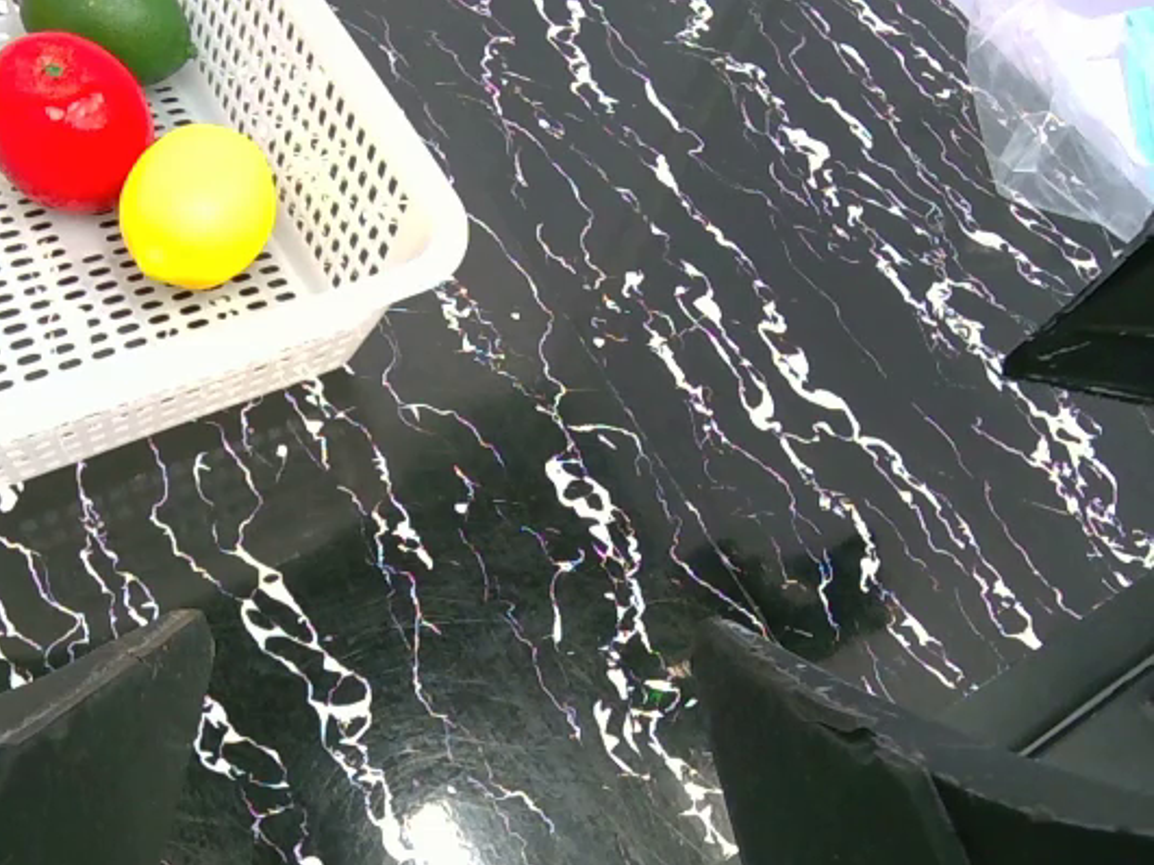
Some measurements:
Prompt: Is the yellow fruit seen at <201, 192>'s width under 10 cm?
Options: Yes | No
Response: Yes

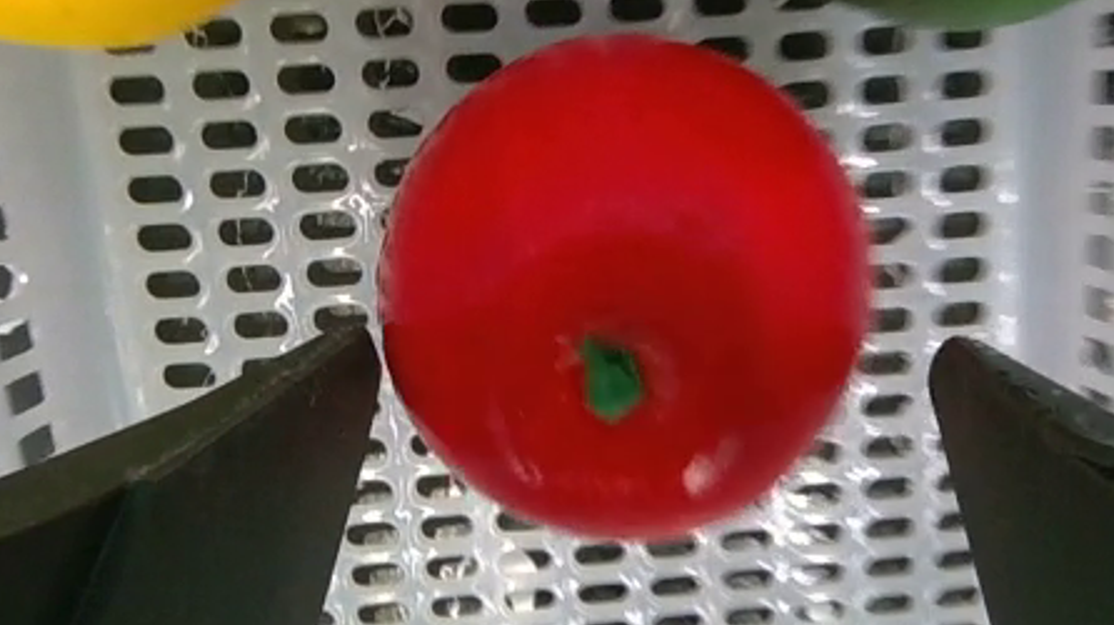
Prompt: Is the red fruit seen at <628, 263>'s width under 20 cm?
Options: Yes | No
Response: Yes

